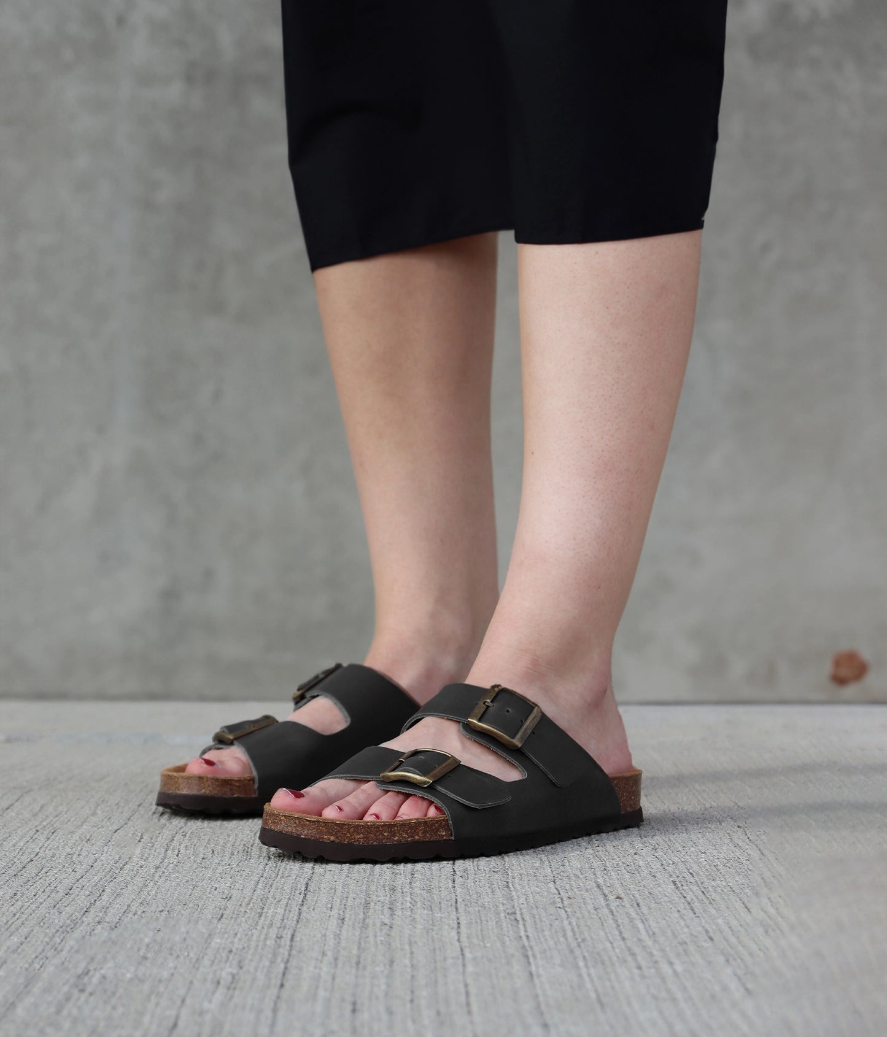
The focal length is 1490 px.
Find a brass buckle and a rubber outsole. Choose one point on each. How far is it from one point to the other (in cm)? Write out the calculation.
Brass buckle: pixel (417, 777), depth ≈ 90.0 cm
Rubber outsole: pixel (439, 845), depth ≈ 89.1 cm
Gap in the image plane ≈ 4.2 cm
Depth gap = 90.0 - 89.1 = 0.9 cm
Distance = √(gap in the image plane² + depth gap²) = √(4.2² + 0.9²) = 4.3 cm
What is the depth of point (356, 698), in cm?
109.0
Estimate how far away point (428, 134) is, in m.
1.190
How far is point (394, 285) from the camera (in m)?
1.167
